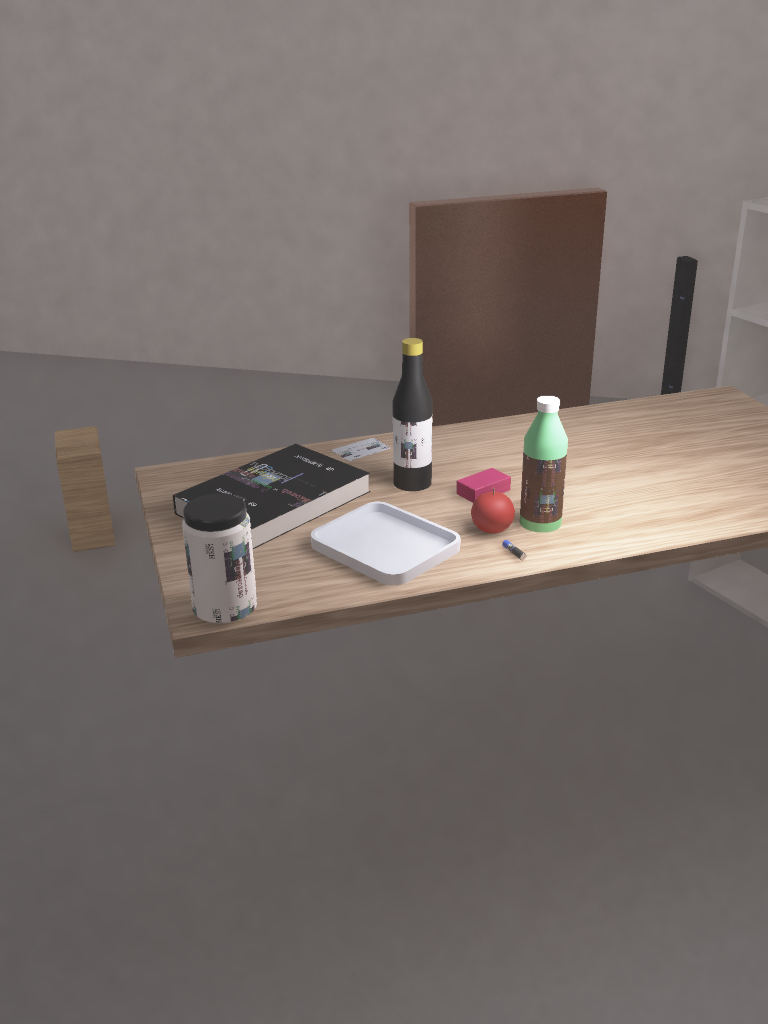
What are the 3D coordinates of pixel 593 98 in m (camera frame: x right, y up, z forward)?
(0.714, 1.409, 3.481)

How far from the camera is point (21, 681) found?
2414mm

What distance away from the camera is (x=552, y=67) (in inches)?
136.58

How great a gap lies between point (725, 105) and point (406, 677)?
7.457 ft

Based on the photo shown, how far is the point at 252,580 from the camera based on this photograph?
1.26 metres

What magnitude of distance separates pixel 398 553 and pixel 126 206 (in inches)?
124.15

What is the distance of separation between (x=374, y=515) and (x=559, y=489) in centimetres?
27.2

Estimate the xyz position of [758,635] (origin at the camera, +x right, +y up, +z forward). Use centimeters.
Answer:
(92.9, -30.6, 253.4)

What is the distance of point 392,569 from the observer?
1366 millimetres

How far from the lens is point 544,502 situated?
4.699ft

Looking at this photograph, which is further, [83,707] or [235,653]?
[235,653]

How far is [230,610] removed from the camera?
1249mm

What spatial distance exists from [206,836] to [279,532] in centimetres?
81.1

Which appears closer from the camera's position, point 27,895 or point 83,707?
point 27,895

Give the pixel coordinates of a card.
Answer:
(360, 449)

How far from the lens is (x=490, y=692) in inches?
92.54

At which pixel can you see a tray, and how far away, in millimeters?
(385, 542), 1431 millimeters

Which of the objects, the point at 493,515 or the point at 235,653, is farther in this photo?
the point at 235,653

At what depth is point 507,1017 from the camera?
1621 millimetres
